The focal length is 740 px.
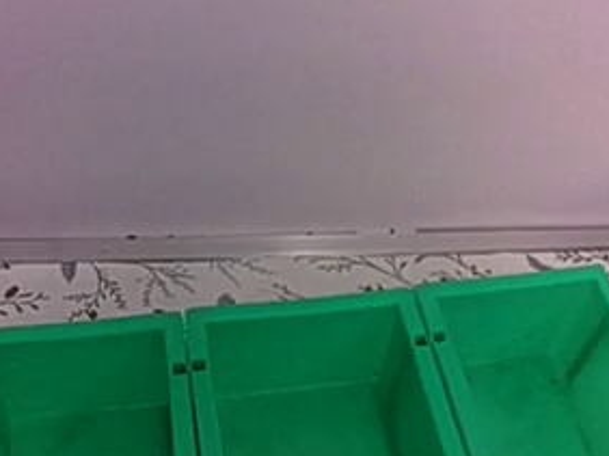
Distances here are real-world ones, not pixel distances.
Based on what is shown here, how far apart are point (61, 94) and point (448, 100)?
24.2 cm

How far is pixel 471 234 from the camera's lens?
546 millimetres

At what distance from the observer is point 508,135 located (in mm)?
486

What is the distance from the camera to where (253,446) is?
15.82 inches

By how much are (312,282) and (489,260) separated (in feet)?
0.42

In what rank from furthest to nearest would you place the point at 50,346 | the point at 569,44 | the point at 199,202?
1. the point at 199,202
2. the point at 569,44
3. the point at 50,346

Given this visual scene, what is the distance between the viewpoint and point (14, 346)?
353mm

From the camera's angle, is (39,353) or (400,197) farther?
(400,197)

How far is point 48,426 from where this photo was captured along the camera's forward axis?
1.308ft

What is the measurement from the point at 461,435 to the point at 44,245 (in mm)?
333

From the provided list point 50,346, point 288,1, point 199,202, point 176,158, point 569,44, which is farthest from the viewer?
point 199,202

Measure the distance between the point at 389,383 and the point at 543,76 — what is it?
21.7 centimetres

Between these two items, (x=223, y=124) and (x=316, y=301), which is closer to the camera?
(x=316, y=301)

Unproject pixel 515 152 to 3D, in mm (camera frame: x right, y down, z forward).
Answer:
(147, -53, 499)

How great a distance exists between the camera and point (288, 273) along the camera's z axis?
0.49 metres

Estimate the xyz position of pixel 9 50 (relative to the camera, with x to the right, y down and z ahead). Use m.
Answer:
(-0.173, -0.104, 0.402)

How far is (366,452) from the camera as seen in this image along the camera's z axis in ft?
1.32

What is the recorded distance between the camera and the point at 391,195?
520 millimetres

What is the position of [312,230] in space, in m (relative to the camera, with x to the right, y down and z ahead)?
(0.006, 0.002, 0.539)

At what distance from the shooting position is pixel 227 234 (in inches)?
20.97

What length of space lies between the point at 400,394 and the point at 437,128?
181 mm

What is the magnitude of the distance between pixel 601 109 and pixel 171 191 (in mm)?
301
